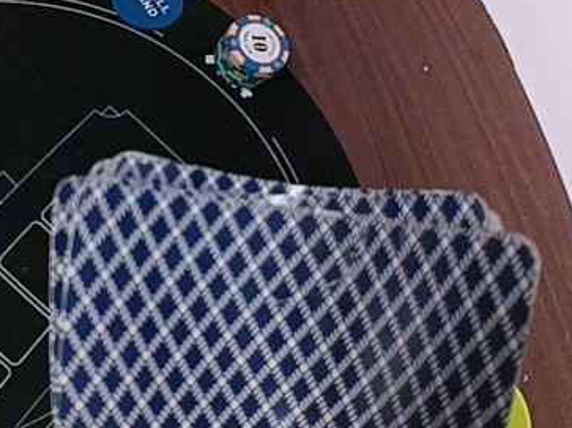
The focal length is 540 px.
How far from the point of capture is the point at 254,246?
0.203ft

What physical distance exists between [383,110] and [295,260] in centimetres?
36.0

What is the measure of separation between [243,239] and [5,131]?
262 mm

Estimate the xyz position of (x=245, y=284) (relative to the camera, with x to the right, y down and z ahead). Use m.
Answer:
(-0.005, 0.008, 0.061)

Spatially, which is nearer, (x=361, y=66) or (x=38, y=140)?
(x=38, y=140)

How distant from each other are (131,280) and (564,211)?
0.529 m

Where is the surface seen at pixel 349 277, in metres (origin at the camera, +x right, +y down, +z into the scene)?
(0.007, 0.007, 0.062)

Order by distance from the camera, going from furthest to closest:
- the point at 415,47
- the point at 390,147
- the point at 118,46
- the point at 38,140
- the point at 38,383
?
the point at 415,47 → the point at 390,147 → the point at 118,46 → the point at 38,140 → the point at 38,383

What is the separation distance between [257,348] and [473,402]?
2.7cm

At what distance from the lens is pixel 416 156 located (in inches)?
16.08

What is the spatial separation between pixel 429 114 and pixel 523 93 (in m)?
0.152

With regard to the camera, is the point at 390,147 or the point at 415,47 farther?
the point at 415,47

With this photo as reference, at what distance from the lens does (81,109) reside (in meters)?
0.293

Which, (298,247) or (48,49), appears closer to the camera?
(298,247)

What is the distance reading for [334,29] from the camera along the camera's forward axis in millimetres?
399

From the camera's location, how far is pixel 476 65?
474mm

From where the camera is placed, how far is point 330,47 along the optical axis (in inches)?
15.48

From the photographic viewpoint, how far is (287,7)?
38.2 centimetres

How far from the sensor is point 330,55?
39.0 centimetres

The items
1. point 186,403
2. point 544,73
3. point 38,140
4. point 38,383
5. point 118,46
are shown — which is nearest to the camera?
point 186,403

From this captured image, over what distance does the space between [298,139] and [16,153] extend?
18.2 cm

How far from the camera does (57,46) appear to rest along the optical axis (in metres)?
0.293

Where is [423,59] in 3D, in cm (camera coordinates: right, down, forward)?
(11.9, -13.2, 43.9)
